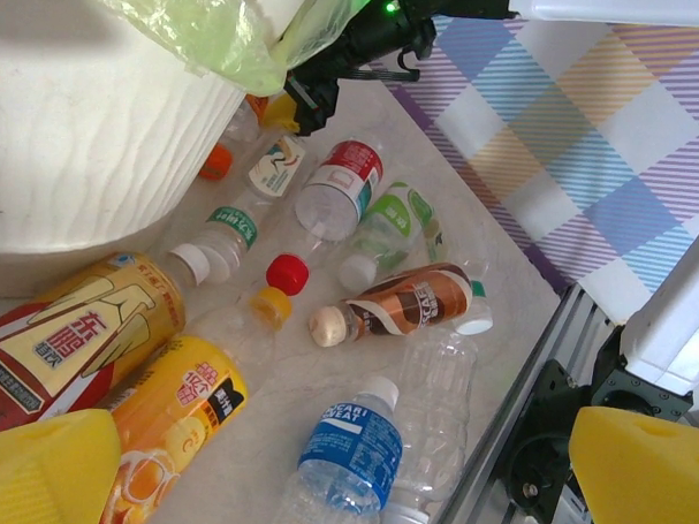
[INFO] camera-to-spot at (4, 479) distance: 6.3 centimeters
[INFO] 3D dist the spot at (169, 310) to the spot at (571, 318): 58.4 centimeters
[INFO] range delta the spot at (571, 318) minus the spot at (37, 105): 50.7 centimeters
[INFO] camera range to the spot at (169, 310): 26.8 centimeters
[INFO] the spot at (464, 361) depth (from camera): 43.3 centimeters
